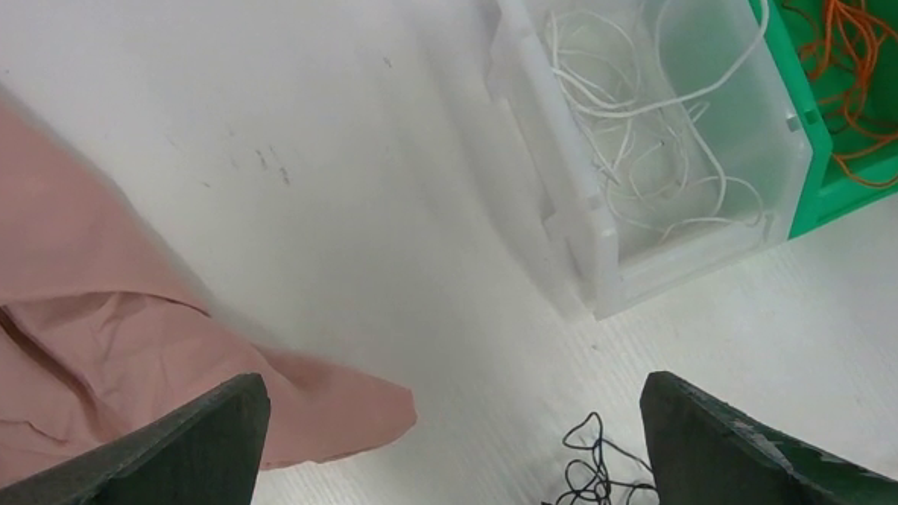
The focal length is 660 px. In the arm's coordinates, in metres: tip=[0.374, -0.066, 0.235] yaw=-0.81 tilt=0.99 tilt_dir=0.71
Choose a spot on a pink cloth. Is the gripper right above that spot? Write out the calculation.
Pink cloth: pixel (14, 335)
Spot straight below the gripper: (427, 373)
Gap right in the image ≈ -0.209 m
Gap up in the image ≈ 0.021 m
Image right, in the arm's axes = (cos(yaw), sin(yaw)) = (cos(-0.81), sin(-0.81)) = (0.689, -0.724)
Image up, in the arm's axes = (-sin(yaw), cos(yaw)) = (0.724, 0.689)
Move = gap right * image right + gap up * image up = -0.209 * (0.689, -0.724) + 0.021 * (0.724, 0.689) = (-0.129, 0.166) m
Goal = tip + move = (0.374, -0.066) + (-0.129, 0.166) = (0.245, 0.100) m
Length of the move = sqrt((-0.129)^2 + 0.166^2) = 0.210 m
Lined up (within 0.02 m)? 0.210 >= 0.02, so no
